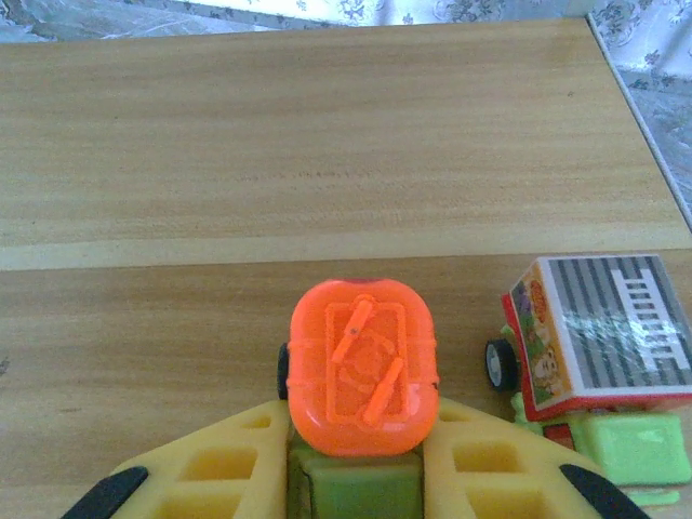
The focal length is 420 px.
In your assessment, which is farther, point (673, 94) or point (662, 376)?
point (673, 94)

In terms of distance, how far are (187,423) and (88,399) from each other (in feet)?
0.095

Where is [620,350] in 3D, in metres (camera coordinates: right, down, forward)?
(0.051, 0.017, 0.078)

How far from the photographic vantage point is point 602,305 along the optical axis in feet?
0.268

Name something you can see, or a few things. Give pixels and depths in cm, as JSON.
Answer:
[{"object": "red-and-green toy truck", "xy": [600, 358], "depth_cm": 7.7}, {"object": "shelf board", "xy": [217, 162], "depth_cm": 15.1}, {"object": "orange-topped green toy truck", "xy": [362, 362], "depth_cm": 6.7}]

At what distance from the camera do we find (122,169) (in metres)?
0.151

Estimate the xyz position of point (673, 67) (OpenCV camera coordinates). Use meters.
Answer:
(0.306, -0.181, 0.393)

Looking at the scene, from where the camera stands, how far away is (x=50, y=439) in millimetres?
108

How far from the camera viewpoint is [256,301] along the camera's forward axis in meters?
0.124

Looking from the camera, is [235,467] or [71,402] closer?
[235,467]

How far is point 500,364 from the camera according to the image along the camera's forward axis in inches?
4.04

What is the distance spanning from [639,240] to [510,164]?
0.046m

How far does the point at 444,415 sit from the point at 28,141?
0.178 m

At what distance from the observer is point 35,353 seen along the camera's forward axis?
0.390 feet

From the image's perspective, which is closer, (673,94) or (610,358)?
(610,358)

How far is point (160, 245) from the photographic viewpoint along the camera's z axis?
0.135 metres

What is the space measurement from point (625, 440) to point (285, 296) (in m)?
0.087

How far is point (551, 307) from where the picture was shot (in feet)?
0.270
